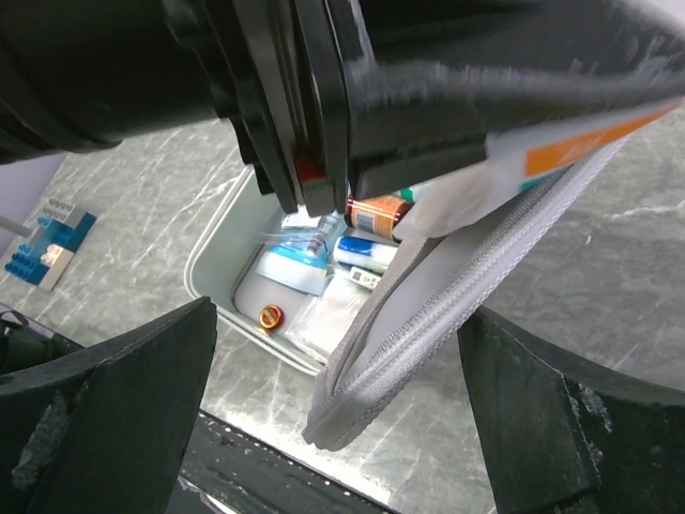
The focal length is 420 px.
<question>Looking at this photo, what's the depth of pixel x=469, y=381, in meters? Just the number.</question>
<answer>0.132</answer>
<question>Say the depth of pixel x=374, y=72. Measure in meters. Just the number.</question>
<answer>0.063</answer>
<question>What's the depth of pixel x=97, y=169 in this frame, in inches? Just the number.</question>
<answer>27.7</answer>
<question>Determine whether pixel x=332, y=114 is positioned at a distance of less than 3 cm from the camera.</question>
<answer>no</answer>
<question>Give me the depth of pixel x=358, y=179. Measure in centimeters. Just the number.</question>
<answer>9.5</answer>
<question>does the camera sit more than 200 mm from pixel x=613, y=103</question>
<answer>no</answer>
